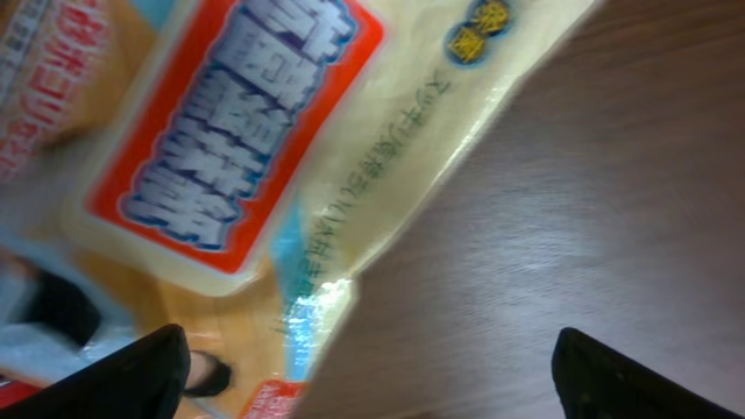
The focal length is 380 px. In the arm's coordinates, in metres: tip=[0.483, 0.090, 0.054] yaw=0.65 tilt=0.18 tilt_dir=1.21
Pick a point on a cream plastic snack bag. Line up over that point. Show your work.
Cream plastic snack bag: pixel (311, 105)
Where the gripper would land: (346, 248)
Offset right in the picture: about -0.012 m
Offset up in the picture: about 0.055 m
Picture right, in the arm's axes = (cos(yaw), sin(yaw)) = (cos(0.65), sin(0.65)) = (0.796, 0.605)
Picture up, in the arm's axes = (-sin(yaw), cos(yaw)) = (-0.605, 0.796)
Move = offset right * picture right + offset up * picture up = -0.012 * (0.796, 0.605) + 0.055 * (-0.605, 0.796) = (-0.043, 0.037) m
Goal = tip + move = (0.483, 0.090) + (-0.043, 0.037) = (0.440, 0.127) m
Distance to move = sqrt((-0.043)^2 + 0.037^2) = 0.057 m
Lined up before the move (within 0.02 m)? 0.057 >= 0.02, so no
